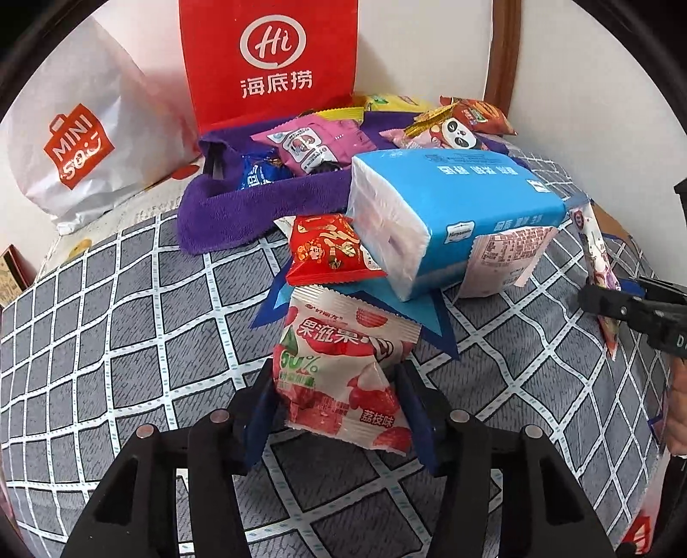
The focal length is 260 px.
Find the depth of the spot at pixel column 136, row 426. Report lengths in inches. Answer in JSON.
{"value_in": 3.8}

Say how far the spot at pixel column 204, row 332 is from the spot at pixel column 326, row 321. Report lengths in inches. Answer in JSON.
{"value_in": 2.9}

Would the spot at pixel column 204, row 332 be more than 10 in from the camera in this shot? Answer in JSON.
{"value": false}

